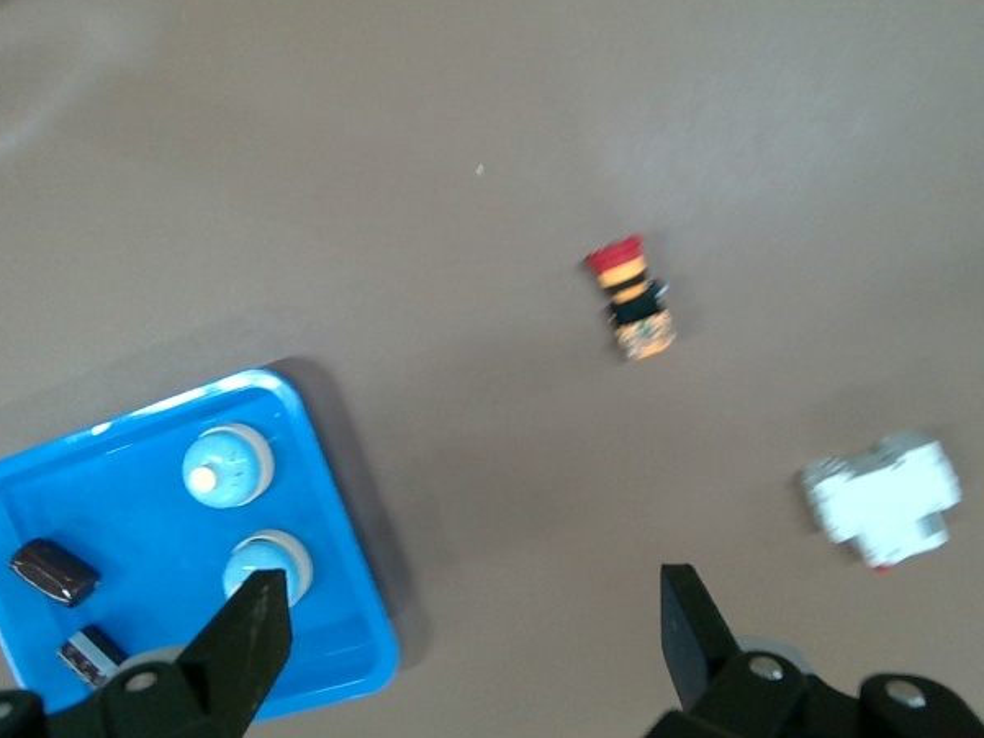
Camera distance of the white block near (883,499), in millimetres?
=> 403
Is the white block near (883,499) sitting left or right of the fingertips?
=> right
